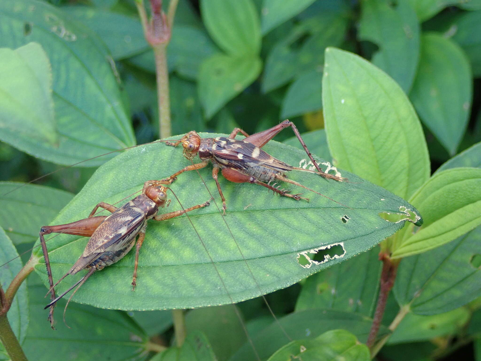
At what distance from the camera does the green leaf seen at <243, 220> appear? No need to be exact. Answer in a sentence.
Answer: In camera coordinates, the green leaf seen at <243, 220> has a depth of 4 inches.
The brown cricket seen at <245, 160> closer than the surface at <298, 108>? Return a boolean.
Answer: True
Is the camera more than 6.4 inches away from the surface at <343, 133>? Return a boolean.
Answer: False
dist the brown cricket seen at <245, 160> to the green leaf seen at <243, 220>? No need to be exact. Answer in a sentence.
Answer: The 3D distance between the brown cricket seen at <245, 160> and the green leaf seen at <243, 220> comes to 1 inch.
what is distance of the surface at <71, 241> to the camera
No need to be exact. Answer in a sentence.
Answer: Seen from the camera, the surface at <71, 241> lies at a depth of 4 inches.
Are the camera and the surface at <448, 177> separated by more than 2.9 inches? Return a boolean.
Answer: True
